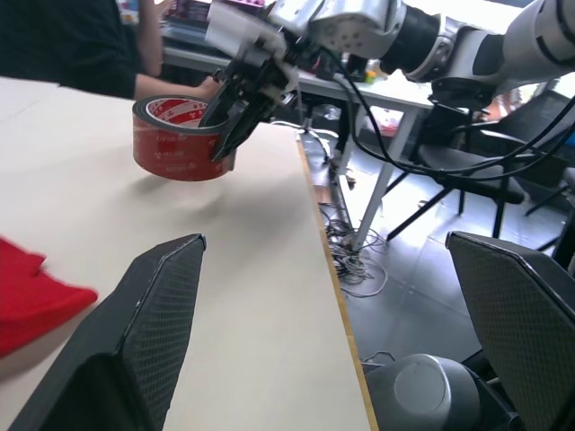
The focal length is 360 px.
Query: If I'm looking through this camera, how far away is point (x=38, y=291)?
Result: 22.7 centimeters
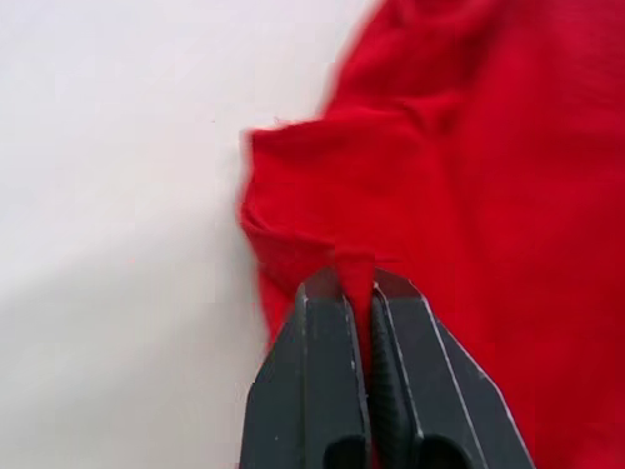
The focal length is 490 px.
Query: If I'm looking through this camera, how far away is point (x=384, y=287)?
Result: 7.9 centimeters
